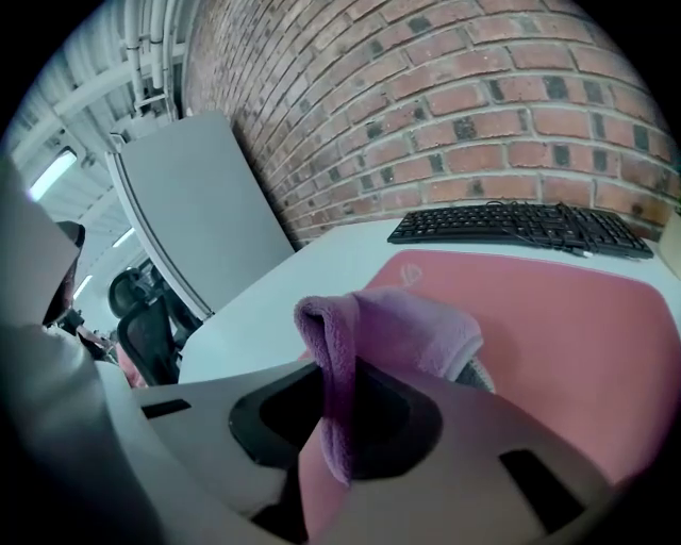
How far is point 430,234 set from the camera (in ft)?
0.76

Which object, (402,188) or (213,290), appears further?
(213,290)

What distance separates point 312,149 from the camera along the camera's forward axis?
425 millimetres

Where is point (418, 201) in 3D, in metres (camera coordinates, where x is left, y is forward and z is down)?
(-0.186, 0.342, -0.184)

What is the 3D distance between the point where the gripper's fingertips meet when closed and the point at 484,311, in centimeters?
13.6

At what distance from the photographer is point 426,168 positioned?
28.1 cm

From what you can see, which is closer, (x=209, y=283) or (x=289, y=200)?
(x=209, y=283)

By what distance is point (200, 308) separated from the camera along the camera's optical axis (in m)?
0.53

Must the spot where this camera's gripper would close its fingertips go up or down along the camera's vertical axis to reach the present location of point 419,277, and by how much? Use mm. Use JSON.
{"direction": "up", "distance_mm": 55}

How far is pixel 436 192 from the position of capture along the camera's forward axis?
11.79 inches

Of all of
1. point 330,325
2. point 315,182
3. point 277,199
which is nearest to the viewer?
point 330,325

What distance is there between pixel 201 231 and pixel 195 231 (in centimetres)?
2.6

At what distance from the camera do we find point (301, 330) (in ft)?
0.31

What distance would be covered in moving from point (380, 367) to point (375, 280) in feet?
0.46

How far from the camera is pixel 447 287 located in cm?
15.3

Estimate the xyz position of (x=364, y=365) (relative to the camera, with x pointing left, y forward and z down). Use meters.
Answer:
(-0.014, 0.088, 0.052)

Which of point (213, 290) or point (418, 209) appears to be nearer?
point (418, 209)

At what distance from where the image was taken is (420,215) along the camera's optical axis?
0.29 metres

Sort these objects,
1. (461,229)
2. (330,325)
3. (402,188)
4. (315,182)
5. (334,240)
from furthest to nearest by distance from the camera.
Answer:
1. (315,182)
2. (334,240)
3. (402,188)
4. (461,229)
5. (330,325)

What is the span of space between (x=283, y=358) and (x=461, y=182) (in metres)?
0.43

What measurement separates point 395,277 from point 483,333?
0.12 m

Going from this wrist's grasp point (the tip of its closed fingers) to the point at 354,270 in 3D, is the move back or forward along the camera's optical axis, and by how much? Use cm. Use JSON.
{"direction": "forward", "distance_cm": 15.7}

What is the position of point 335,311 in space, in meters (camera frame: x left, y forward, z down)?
(0.003, 0.093, 0.019)

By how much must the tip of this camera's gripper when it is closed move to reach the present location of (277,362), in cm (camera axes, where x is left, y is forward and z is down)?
(6.6, 5.8, 4.3)

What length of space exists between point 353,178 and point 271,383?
48.7 centimetres

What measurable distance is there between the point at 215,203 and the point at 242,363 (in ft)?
2.18

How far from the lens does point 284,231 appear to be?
0.91 meters
